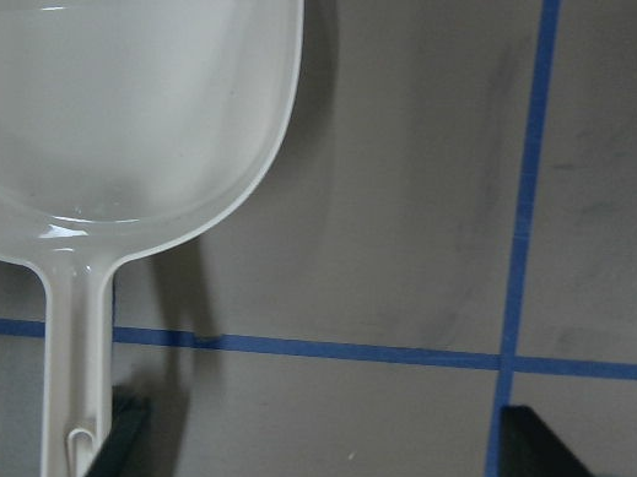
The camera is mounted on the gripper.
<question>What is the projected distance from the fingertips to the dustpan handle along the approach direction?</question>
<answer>Approximately 111 mm.</answer>
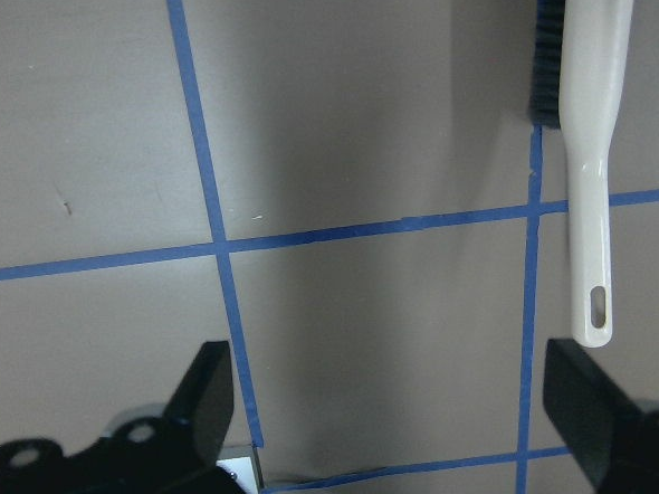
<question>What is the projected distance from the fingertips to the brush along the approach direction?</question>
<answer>Approximately 173 mm.</answer>
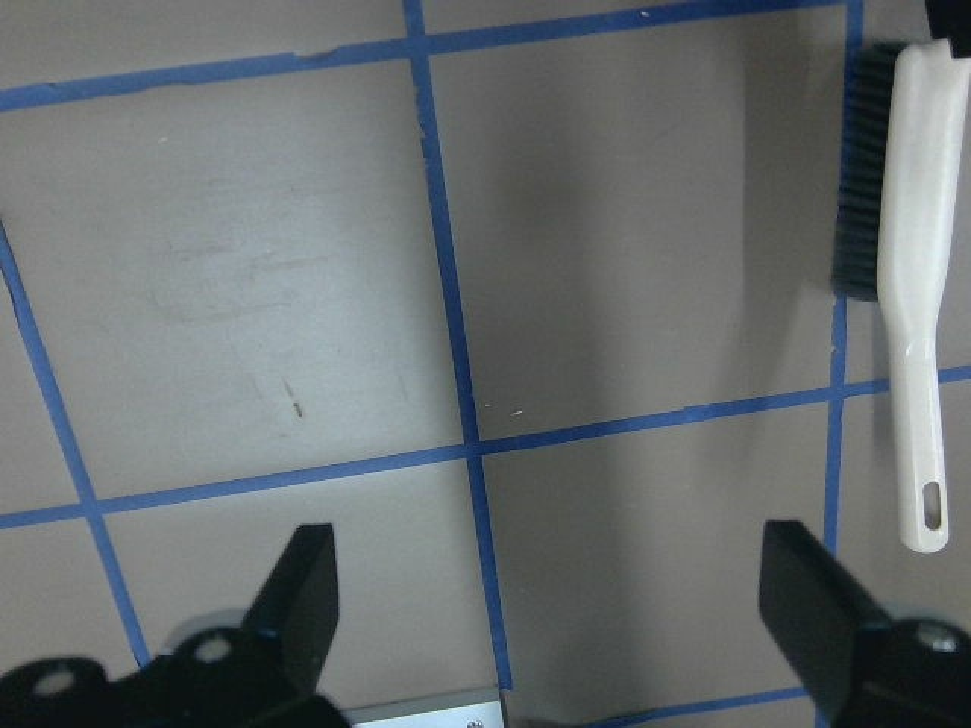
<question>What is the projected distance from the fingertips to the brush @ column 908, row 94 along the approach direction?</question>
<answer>Approximately 233 mm.</answer>
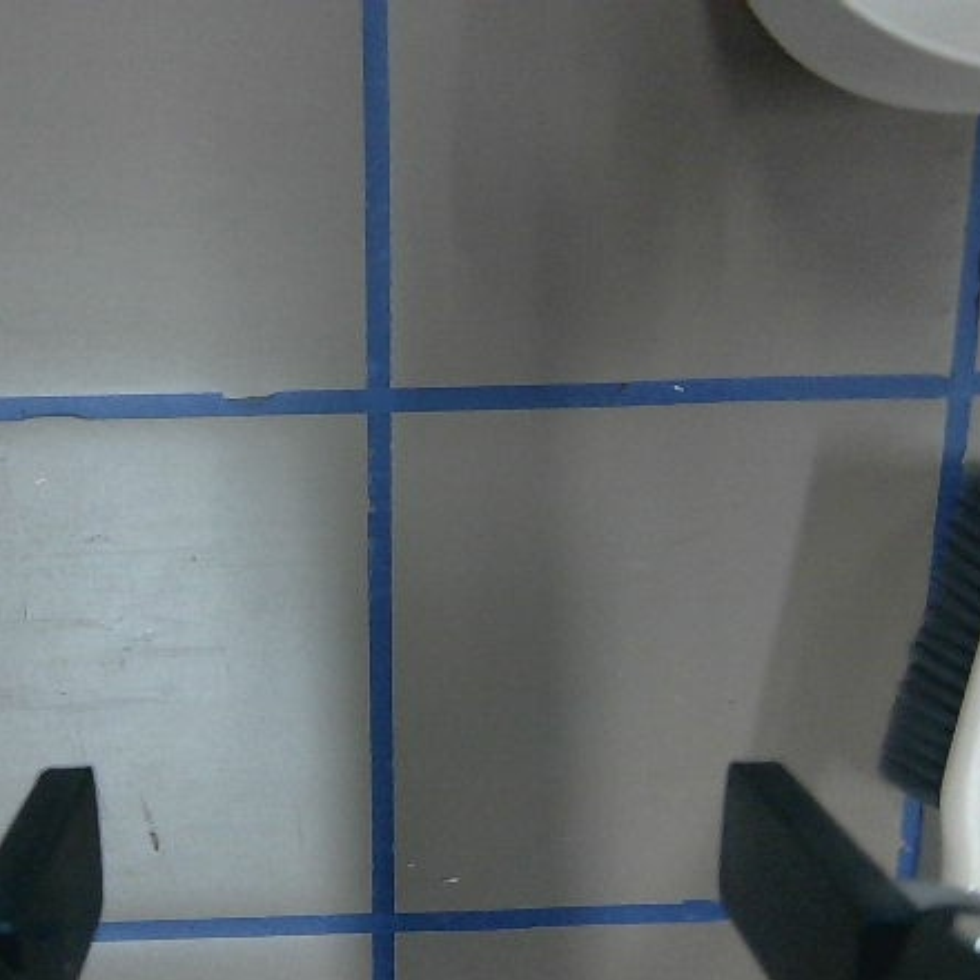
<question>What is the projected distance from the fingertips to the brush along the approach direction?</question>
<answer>Approximately 244 mm.</answer>
